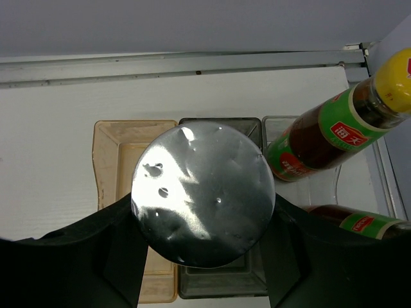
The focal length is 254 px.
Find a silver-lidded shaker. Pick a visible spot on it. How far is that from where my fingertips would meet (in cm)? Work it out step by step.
Where the fingertips would meet: at (203, 188), depth ≈ 14.9 cm
Silver-lidded shaker: at (202, 193), depth ≈ 9.4 cm
Forward = object depth − fingertip depth = 9.4 − 14.9 = -5.5 cm
Right of the fingertips ≈ 0.0 cm
Down from the fingertips ≈ -0.6 cm
Total distance = √(forward² + right² + down²) = √((-5.5)² + 0.0² + (-0.6)²) = 5.5 cm
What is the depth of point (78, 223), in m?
0.086
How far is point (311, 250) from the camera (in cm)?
6.7
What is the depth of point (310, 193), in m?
0.294
